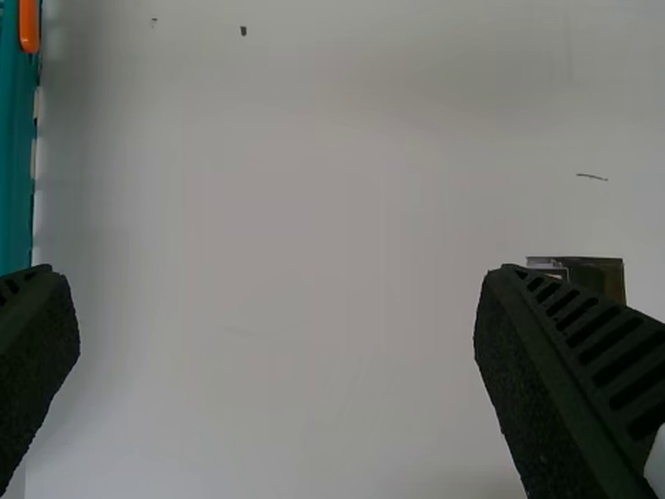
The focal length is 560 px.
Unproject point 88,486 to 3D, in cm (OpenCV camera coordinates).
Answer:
(-14.2, 13.8, 31.9)

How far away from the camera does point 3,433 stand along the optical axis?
84mm

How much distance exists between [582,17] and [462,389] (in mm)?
276

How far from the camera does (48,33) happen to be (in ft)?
1.114

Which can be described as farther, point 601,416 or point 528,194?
point 528,194

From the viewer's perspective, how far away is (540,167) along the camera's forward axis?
1.248 ft

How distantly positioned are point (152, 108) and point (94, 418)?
0.192 meters

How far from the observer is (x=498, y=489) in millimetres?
356

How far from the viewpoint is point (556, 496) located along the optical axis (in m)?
0.080

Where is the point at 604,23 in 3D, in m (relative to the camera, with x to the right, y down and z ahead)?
(0.197, -0.163, 0.398)

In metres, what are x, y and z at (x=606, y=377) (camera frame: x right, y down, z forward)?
(0.040, 0.019, 0.083)

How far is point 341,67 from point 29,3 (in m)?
0.186

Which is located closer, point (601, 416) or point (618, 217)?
point (601, 416)

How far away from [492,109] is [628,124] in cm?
10.2

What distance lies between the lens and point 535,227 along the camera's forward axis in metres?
0.376

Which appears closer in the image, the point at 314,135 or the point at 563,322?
the point at 563,322

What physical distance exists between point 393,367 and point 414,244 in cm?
8.0

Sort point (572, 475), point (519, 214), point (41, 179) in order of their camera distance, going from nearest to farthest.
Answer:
point (572, 475), point (41, 179), point (519, 214)

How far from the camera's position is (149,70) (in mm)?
347

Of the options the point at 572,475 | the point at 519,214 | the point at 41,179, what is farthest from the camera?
the point at 519,214

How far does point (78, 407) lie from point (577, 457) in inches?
12.42

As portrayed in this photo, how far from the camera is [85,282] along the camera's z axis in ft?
1.081

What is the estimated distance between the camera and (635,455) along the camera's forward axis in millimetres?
70
